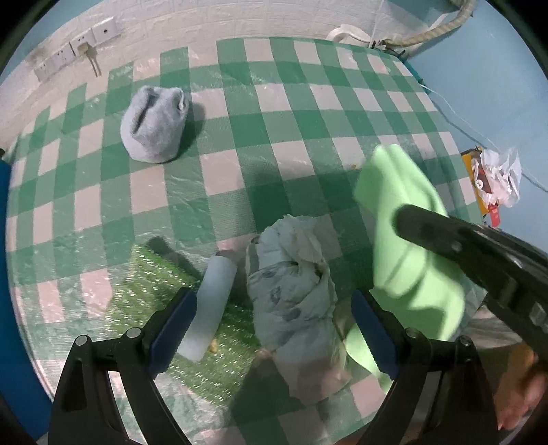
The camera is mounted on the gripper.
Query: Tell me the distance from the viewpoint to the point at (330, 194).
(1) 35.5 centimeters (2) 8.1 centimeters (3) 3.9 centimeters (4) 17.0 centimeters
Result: (4) 17.0 centimeters
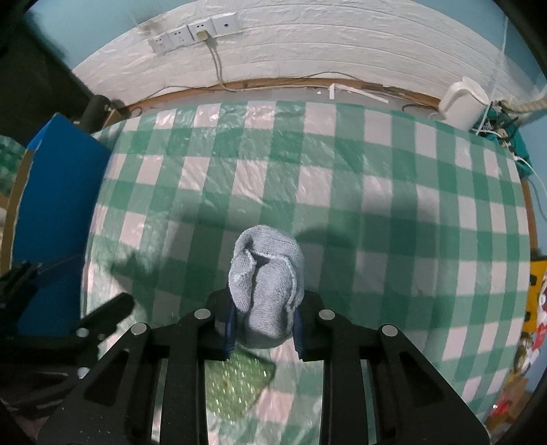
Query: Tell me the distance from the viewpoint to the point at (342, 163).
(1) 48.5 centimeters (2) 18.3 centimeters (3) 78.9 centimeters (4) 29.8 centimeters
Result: (2) 18.3 centimeters
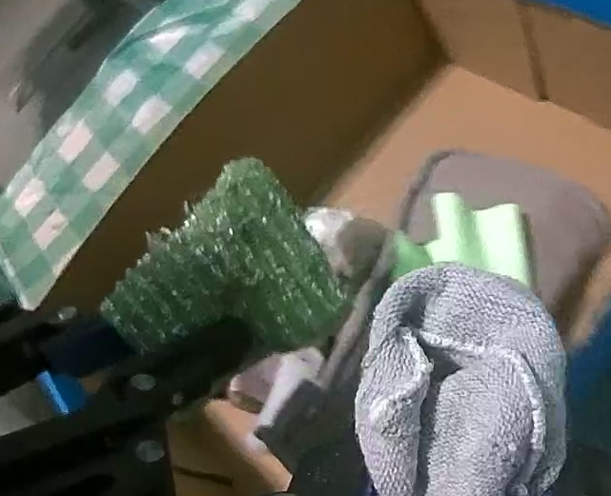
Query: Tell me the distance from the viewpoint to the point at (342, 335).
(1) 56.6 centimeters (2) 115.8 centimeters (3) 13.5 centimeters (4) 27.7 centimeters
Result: (4) 27.7 centimeters
